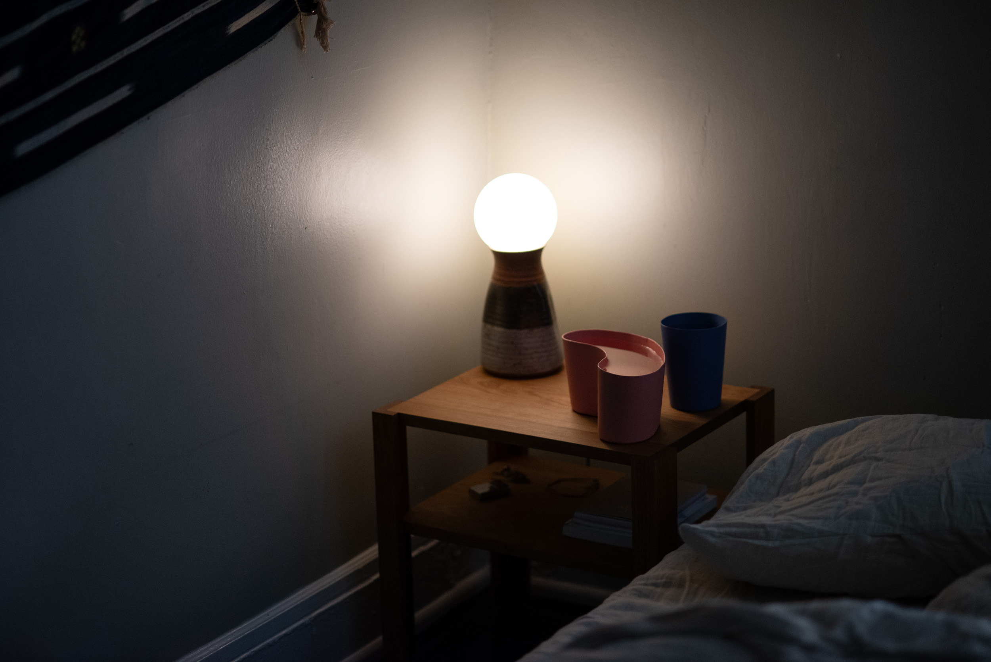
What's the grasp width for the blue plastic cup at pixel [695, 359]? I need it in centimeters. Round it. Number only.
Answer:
7
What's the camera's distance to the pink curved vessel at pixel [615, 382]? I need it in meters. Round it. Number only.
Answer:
1.53
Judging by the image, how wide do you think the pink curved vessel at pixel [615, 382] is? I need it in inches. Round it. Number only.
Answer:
5
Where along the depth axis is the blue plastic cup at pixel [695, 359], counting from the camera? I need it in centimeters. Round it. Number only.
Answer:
161
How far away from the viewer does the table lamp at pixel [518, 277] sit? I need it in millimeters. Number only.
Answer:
1743
